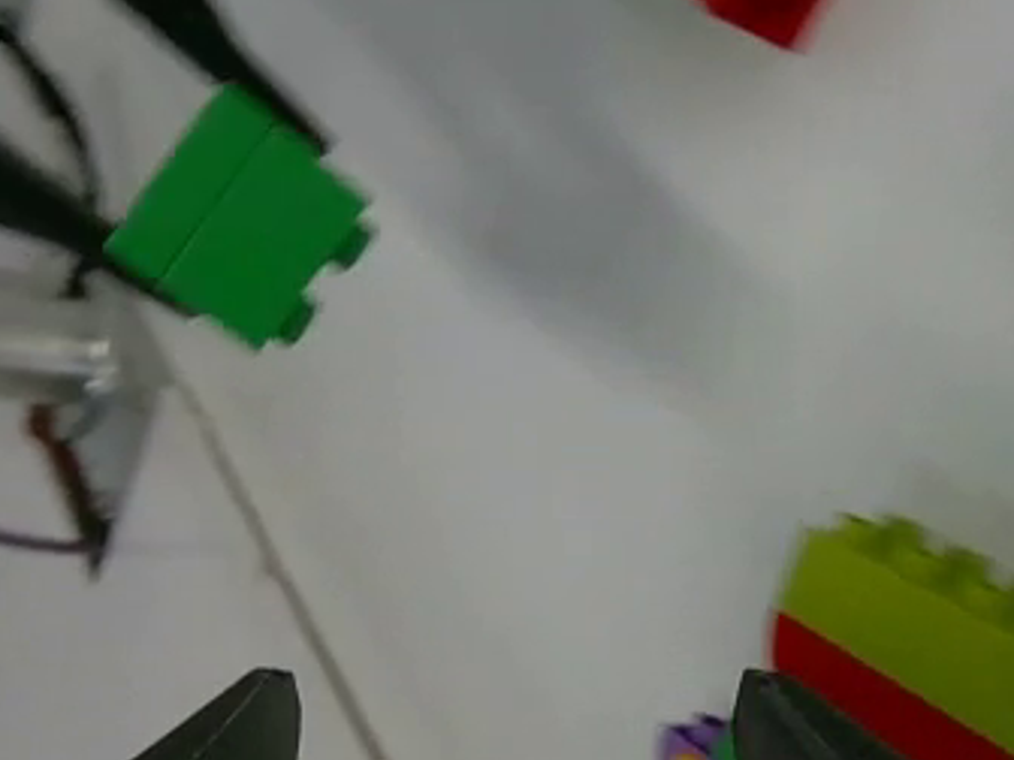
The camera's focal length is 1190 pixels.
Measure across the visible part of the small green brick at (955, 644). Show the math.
Actual size ≈ 2.7 cm
Edges: (927, 701), (990, 578)
Size in the image = sqrt((990 - 927)^2 + (701 - 578)^2) = 138 px
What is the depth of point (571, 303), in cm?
34.9
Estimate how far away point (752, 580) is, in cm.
29.7
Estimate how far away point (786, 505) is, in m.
0.290
